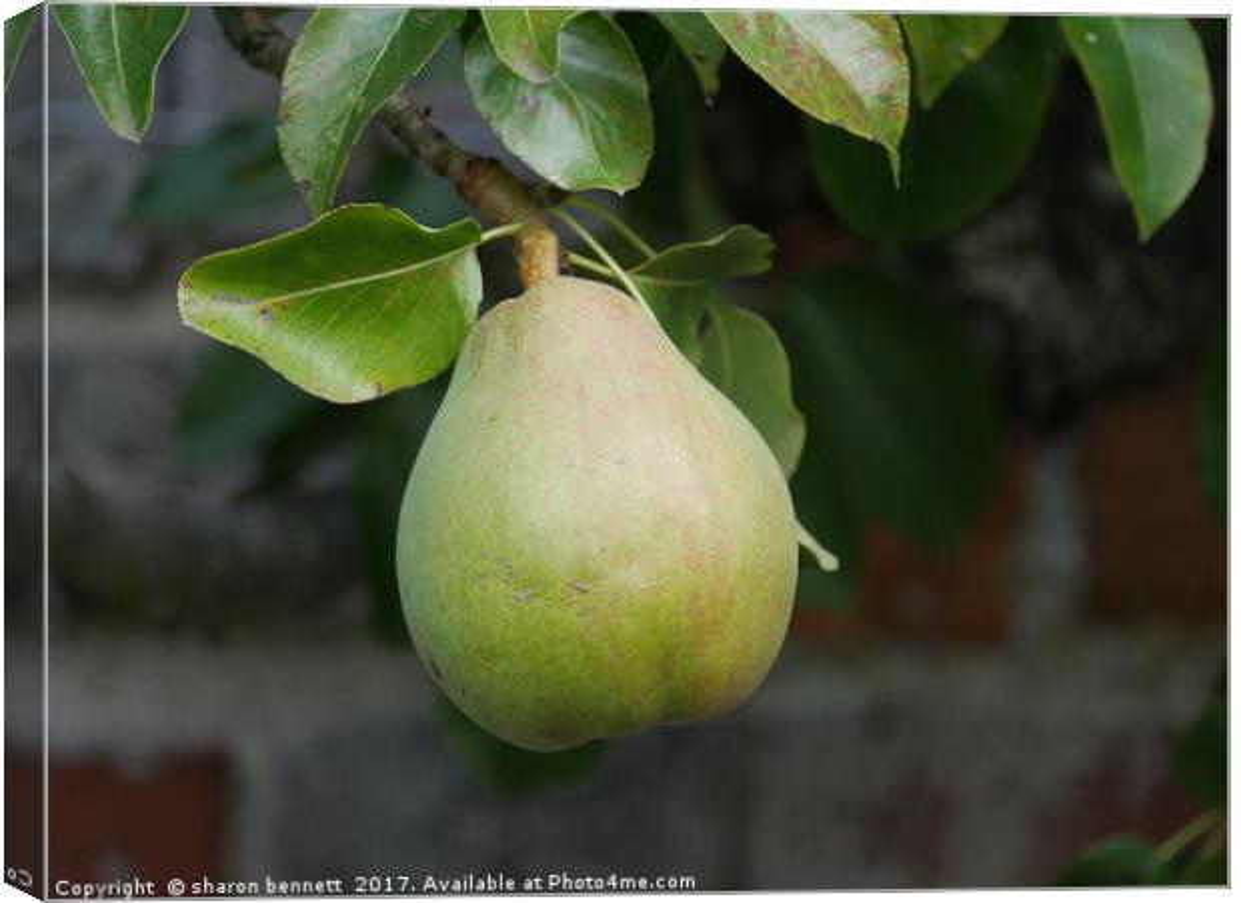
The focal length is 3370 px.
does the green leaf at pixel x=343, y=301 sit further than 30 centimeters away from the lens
yes

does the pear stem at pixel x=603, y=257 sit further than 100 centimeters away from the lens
no

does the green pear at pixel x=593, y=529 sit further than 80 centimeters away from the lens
no

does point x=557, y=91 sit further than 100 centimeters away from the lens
no

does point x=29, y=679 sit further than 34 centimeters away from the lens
yes

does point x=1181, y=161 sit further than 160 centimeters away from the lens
no

